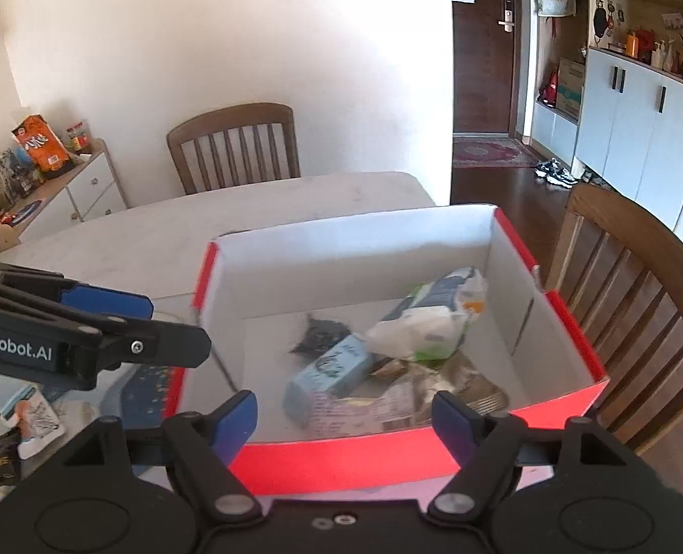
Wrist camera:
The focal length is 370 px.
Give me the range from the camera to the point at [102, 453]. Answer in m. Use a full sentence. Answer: The point at [102, 453] is at a depth of 0.066 metres.
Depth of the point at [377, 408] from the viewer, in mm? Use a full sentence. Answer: The z-distance from the camera to the point at [377, 408] is 245 millimetres.
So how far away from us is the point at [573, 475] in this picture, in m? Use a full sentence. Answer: The estimated depth of the point at [573, 475] from the camera is 0.055 metres.
